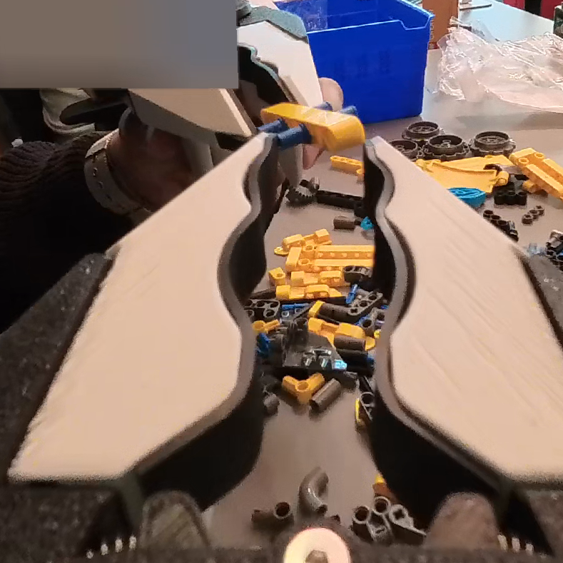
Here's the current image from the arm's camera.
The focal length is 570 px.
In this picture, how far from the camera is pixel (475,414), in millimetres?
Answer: 71 mm
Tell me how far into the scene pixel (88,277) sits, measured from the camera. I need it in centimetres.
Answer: 9.4 cm
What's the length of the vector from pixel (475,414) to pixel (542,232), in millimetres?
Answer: 341 mm
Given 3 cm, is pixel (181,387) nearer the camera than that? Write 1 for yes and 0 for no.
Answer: 0
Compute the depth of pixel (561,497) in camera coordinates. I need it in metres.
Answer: 0.063 m
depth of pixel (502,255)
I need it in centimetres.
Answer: 9.3 cm
